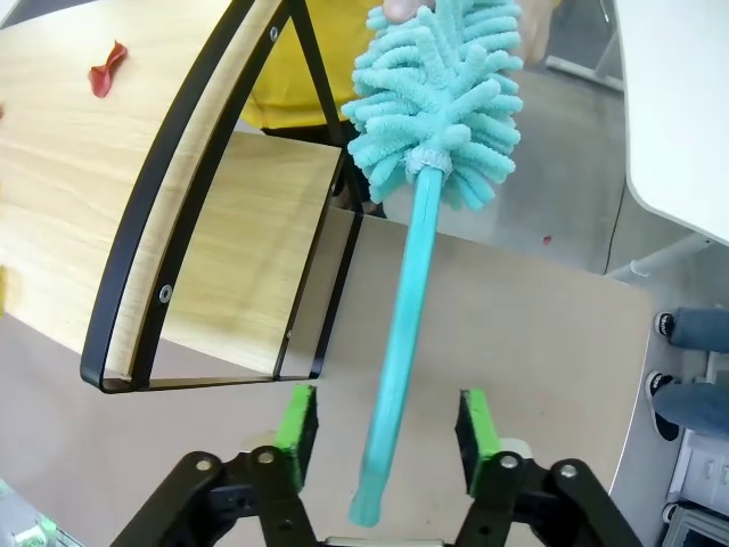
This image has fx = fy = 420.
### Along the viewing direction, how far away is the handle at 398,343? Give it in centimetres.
14.1 centimeters

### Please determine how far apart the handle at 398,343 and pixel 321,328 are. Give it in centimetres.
34.6 centimeters

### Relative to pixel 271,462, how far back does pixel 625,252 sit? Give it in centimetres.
104.5 centimeters

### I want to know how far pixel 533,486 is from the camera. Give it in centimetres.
9.5 centimeters

